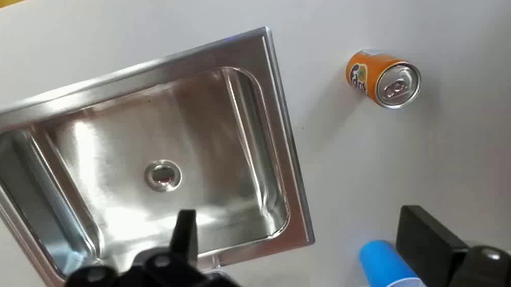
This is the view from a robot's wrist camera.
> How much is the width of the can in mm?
57
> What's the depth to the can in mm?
429
